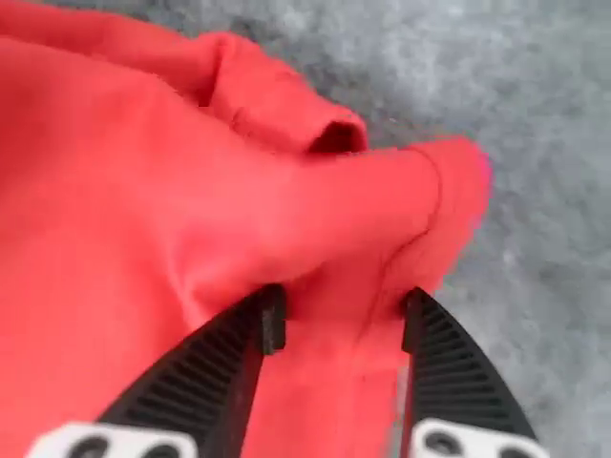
Question: Checking: how far is the spot at pixel (x=128, y=58) from my camera right now (inches)? Digits only.
Answer: 4.0

Question: How far is the spot at pixel (x=243, y=380) from where the picture was taken (inches)? Digits only.
Answer: 3.8

Question: Please tell me the depth of the spot at pixel (x=67, y=49) as seen from the camera. In inches, please. Digits only.
Answer: 4.0

